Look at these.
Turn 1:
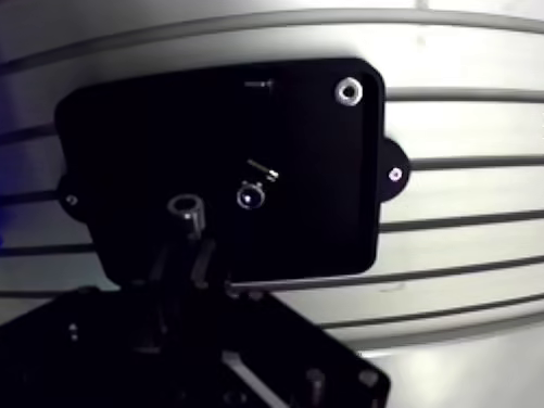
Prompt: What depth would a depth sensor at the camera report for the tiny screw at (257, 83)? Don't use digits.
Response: two hundred thirty-five millimetres

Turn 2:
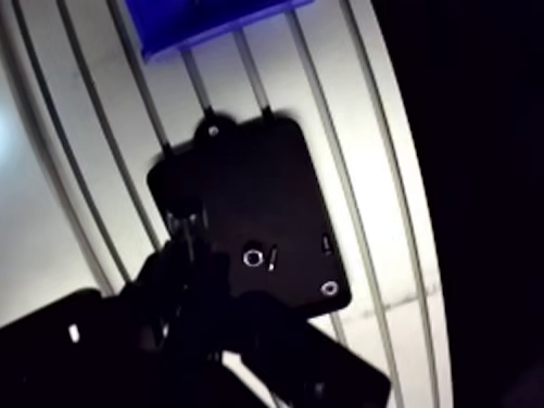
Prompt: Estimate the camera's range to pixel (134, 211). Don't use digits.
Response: four hundred three millimetres

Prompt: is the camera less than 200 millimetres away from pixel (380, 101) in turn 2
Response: no

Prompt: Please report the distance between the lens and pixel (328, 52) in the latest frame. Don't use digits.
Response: three hundred fifty-six millimetres

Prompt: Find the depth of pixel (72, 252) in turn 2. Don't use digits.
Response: four hundred eight millimetres

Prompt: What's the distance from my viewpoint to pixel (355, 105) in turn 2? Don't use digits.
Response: three hundred seventy millimetres

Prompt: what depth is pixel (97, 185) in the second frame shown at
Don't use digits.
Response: three hundred ninety-four millimetres

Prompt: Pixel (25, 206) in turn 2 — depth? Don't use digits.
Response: three hundred ninety-two millimetres

